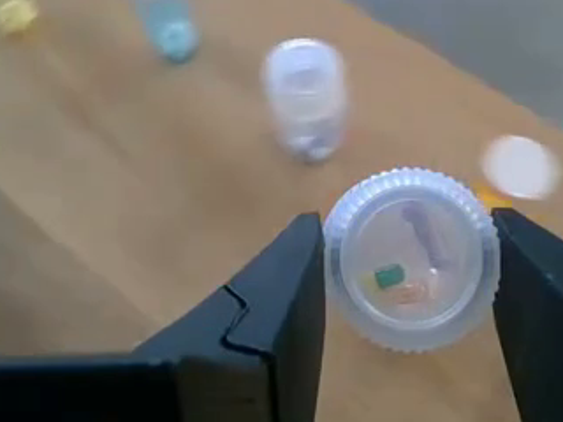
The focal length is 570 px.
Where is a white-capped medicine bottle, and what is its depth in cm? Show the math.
Pixel: (410, 261)
Endpoints: (411, 167), (411, 350)
Span in the image = 350 − 167 = 183 px
True span ≈ 3.3 cm
Depth = focal length × true span ÷ span in the image = 570 × 3.3 ÷ 183 = 10.3 cm
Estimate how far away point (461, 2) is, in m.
1.523
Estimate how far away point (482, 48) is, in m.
1.456
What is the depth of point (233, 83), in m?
0.305
